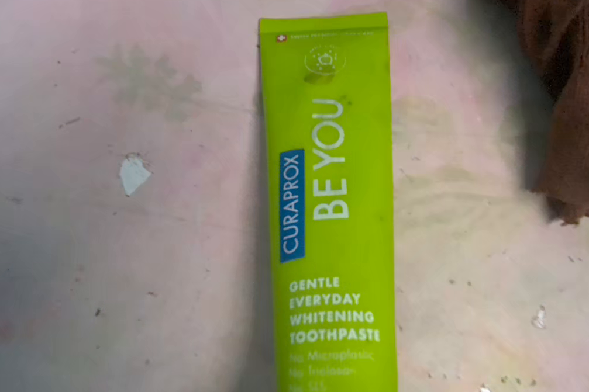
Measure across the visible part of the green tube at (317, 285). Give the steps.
Real size: about 3.2 cm
Endpoints: (274, 287), (393, 282)
Apparent size = sqrt((393 - 274)^2 + (287 - 282)^2) = 119 px
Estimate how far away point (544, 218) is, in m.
0.135
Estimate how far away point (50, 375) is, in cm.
10.7
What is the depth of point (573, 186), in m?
0.128
